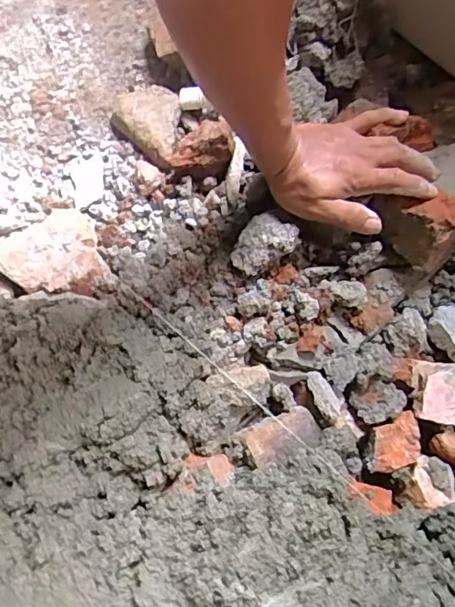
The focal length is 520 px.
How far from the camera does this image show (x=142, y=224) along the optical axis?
544 mm

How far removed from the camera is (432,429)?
0.462m

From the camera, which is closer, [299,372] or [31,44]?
[299,372]

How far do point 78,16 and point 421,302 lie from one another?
0.486 meters

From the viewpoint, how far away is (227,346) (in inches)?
19.07

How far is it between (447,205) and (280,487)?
0.940 feet

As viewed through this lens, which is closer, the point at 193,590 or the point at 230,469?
the point at 193,590

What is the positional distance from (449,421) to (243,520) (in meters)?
0.202

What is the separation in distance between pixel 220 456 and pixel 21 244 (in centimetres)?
27.3

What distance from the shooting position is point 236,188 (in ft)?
1.783

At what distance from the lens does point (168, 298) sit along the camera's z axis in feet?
1.624

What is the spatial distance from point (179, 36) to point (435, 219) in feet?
0.877

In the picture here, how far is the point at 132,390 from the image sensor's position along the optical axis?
0.425 m

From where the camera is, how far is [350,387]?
0.476 metres

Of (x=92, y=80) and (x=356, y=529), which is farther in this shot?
(x=92, y=80)

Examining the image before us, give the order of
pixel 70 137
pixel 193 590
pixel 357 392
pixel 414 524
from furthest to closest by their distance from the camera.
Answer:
pixel 70 137
pixel 357 392
pixel 414 524
pixel 193 590

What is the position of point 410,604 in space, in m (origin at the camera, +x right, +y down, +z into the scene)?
(0.137, 0.227, 0.369)

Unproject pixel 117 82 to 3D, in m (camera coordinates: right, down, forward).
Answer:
(-0.119, -0.237, 0.602)

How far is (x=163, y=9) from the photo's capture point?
0.325 m

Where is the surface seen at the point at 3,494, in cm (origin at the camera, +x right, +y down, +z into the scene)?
(-17.7, 15.2, 40.2)

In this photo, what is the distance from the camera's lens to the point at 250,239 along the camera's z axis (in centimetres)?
50.3

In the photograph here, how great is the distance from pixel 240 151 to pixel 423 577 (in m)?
0.423

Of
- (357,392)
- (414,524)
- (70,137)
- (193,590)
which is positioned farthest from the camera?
(70,137)
